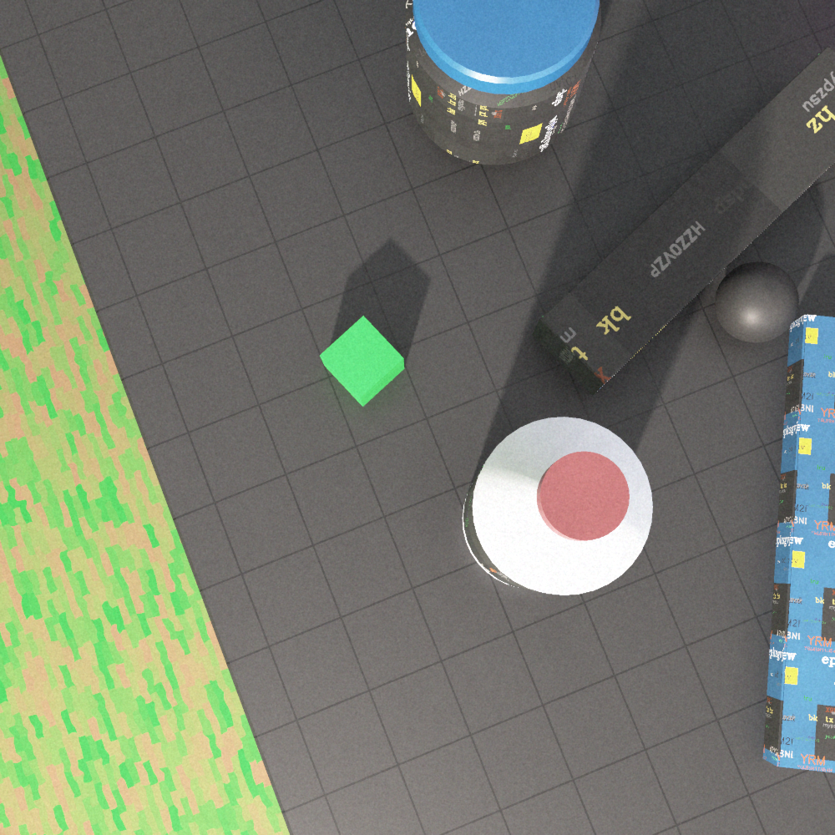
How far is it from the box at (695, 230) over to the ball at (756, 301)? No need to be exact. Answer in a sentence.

The distance of the box at (695, 230) from the ball at (756, 301) is about 4 cm.

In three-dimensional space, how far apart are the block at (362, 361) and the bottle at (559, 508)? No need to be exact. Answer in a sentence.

The segment joining the block at (362, 361) and the bottle at (559, 508) has a length of 19 cm.

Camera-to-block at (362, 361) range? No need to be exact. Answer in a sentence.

The z-distance from the camera to the block at (362, 361) is 55 cm.

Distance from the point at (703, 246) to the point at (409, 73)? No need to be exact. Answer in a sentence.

From the point at (409, 73) to the point at (703, 246) it is 17 cm.

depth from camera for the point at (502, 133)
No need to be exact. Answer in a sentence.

The camera's distance to the point at (502, 133) comes out to 54 cm.

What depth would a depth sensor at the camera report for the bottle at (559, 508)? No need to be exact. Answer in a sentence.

The bottle at (559, 508) sits 38 cm from the camera.

